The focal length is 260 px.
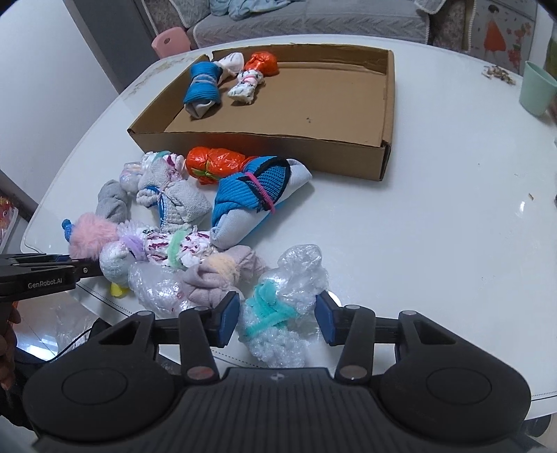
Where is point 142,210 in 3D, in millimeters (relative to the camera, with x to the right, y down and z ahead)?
(-156, -35, 272)

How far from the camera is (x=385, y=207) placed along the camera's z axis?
212 mm

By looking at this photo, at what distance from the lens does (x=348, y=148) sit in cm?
20.1

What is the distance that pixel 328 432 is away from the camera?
1.54 inches

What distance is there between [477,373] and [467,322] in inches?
5.64

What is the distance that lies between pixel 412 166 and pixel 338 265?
130 mm

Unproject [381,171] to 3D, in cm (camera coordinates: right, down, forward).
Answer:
(9.2, -6.3, 21.6)

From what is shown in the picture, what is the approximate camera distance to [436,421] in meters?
0.037

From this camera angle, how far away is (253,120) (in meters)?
0.301

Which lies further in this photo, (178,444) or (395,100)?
(395,100)

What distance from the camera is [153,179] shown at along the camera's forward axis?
0.241 metres

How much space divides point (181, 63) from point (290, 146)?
49.5cm

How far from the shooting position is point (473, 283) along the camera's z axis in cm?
16.5

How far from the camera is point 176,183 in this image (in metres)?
0.226

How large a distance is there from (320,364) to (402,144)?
22.7cm

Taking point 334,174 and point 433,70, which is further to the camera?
point 433,70

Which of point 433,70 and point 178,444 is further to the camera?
point 433,70

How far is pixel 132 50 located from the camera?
1.377m

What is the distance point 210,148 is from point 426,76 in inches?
13.50

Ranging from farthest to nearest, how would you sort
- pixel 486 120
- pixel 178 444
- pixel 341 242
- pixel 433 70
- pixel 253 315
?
pixel 433 70
pixel 486 120
pixel 341 242
pixel 253 315
pixel 178 444

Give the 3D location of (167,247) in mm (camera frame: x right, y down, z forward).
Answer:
(-90, 5, 201)

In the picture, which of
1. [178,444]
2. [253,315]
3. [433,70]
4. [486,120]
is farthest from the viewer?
[433,70]

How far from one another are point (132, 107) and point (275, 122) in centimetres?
36.2
